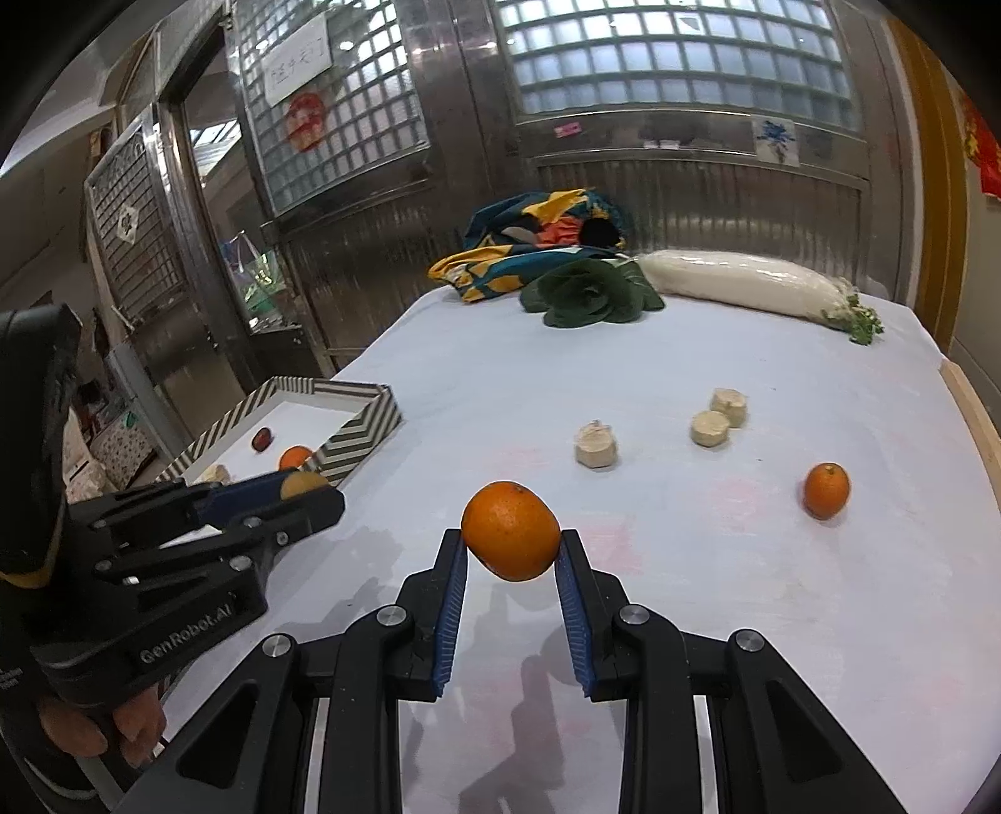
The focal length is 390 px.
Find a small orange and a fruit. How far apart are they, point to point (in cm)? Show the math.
Small orange: pixel (825, 490), depth ≈ 16.2 cm
Fruit: pixel (512, 532), depth ≈ 10.7 cm
Difference across the image ≈ 18.1 cm
Depth difference = 16.2 - 10.7 = 5.5 cm
Straight-line distance = √(difference across the image² + depth difference²) = √(18.1² + 5.5²) = 18.9 cm
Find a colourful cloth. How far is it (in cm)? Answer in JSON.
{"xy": [526, 235], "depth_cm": 60.6}
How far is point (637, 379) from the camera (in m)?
0.320
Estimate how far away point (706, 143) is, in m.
0.416
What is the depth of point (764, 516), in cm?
18.8
